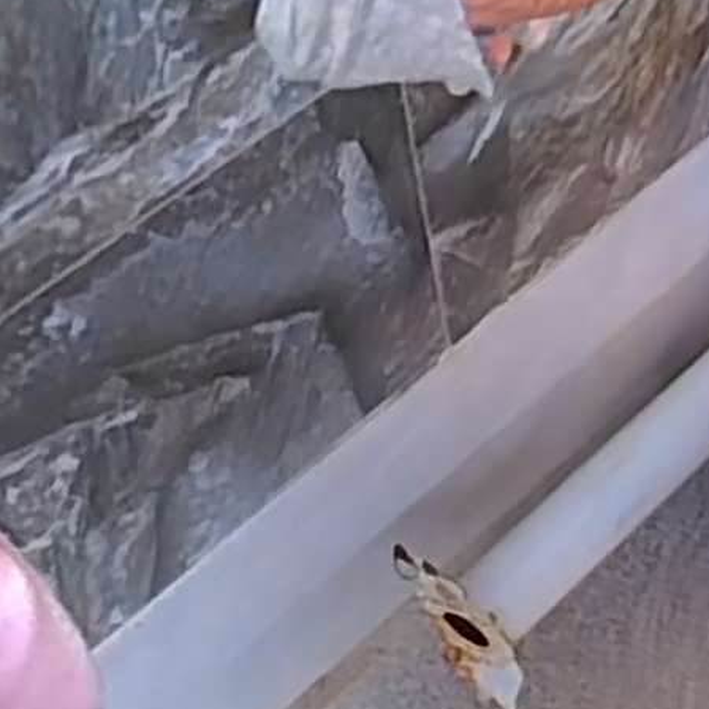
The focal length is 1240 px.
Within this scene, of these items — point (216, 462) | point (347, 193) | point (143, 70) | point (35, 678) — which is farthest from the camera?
point (216, 462)

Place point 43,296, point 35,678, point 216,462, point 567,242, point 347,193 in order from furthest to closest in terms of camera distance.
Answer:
point 567,242, point 216,462, point 347,193, point 43,296, point 35,678

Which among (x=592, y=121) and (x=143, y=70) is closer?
(x=143, y=70)

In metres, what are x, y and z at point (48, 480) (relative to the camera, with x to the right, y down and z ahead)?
(-0.133, 0.055, 0.563)

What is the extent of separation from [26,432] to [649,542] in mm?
435

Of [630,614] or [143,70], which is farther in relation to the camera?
[630,614]

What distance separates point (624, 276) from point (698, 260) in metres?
0.06

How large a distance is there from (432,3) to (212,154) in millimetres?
103

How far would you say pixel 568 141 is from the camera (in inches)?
26.58

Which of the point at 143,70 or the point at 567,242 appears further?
the point at 567,242

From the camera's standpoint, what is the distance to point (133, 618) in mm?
688

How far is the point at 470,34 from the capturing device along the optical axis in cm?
47.0

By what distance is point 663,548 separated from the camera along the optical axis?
0.80 metres

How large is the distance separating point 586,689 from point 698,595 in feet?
0.31

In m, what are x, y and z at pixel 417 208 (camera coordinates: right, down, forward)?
(0.031, -0.073, 0.614)

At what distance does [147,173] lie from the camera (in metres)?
0.47

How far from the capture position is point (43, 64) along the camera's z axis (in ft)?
1.33

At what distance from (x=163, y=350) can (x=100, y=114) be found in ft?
0.47

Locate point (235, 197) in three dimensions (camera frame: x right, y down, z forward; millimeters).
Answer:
(-48, -65, 514)

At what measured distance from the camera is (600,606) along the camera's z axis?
2.585 ft

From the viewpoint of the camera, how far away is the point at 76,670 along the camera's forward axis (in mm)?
292

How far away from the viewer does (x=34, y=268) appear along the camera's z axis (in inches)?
18.34

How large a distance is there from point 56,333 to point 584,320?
1.224ft
